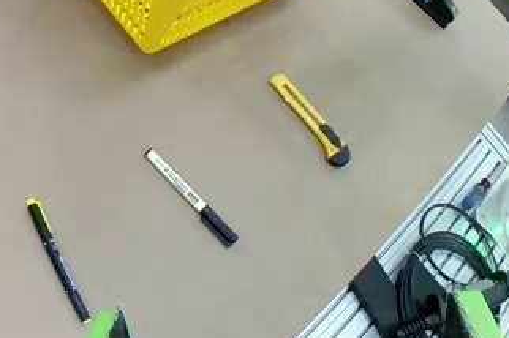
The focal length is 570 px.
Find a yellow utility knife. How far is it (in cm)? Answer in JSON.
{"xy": [335, 150], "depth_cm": 71.4}
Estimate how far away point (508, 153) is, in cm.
110.0
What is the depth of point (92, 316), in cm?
51.6
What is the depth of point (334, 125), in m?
0.750
